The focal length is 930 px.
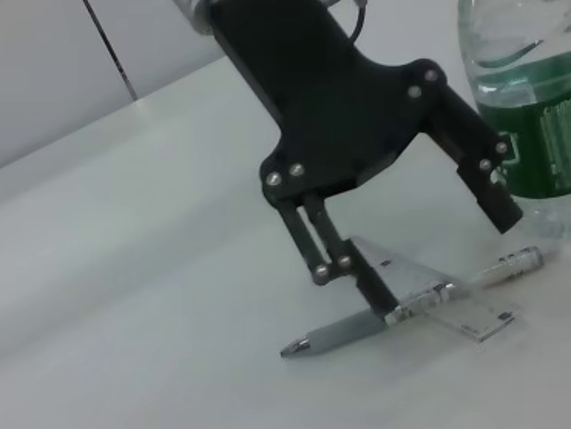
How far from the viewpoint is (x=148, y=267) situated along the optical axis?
60.7 cm

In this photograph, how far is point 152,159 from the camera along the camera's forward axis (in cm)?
75.3

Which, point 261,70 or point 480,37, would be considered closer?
point 261,70

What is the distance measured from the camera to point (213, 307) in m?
0.540

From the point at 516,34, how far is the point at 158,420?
0.836ft

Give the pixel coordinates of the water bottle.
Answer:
(540, 76)

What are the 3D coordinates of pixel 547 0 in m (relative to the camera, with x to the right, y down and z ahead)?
(0.116, -0.095, 0.415)

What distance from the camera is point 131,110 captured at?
86.3 centimetres

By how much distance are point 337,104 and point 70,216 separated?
1.301ft

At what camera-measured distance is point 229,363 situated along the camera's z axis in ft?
1.610

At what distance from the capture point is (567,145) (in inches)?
17.47

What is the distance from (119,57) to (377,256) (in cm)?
44.1

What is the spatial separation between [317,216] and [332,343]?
116 mm

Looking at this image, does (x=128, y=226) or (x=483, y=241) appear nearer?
(x=483, y=241)

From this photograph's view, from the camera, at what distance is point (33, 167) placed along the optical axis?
828 mm

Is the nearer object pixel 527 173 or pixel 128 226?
pixel 527 173

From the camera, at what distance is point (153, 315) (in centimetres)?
55.7

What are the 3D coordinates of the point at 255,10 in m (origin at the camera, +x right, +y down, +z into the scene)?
(-0.012, -0.083, 0.377)
